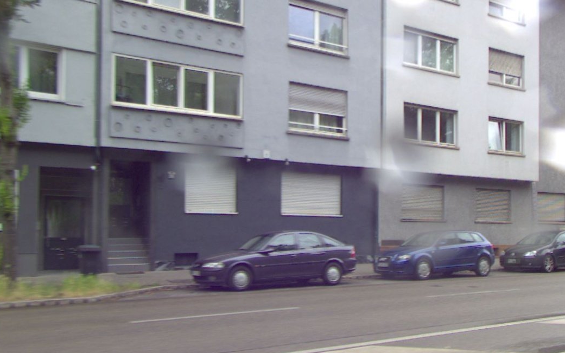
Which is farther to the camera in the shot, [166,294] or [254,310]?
[166,294]

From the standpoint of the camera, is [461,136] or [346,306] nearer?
[346,306]

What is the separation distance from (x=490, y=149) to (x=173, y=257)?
47.9 feet

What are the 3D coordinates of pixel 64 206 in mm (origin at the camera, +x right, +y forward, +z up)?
(-7947, 19994, -1098)

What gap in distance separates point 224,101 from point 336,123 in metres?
4.07

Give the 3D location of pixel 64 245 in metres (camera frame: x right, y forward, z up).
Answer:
(-6.53, 16.31, -2.00)

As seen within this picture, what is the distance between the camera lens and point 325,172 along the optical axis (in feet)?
64.7

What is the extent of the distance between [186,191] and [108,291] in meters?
6.15

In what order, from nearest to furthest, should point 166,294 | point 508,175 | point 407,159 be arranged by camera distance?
point 166,294
point 407,159
point 508,175

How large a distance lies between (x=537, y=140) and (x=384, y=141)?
32.1 ft

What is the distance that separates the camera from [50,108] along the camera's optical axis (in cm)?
1493

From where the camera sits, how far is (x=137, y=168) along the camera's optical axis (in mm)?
17442

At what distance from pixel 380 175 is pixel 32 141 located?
1203 cm

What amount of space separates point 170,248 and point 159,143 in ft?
10.1

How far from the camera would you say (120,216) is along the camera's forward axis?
17.6 m

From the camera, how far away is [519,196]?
80.8 feet

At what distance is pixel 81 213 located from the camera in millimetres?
16504

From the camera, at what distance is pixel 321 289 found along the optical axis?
11604mm

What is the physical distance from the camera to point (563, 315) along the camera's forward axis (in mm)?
7812

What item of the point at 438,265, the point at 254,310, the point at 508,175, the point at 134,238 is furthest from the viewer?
the point at 508,175

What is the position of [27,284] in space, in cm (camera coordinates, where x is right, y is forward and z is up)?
(-534, 1140, -220)

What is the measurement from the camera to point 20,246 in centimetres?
1457

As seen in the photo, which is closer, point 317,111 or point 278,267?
point 278,267
